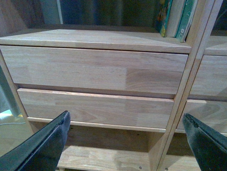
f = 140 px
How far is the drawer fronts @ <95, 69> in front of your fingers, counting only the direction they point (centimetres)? 32.2 centimeters
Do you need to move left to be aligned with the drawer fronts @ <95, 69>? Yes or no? yes
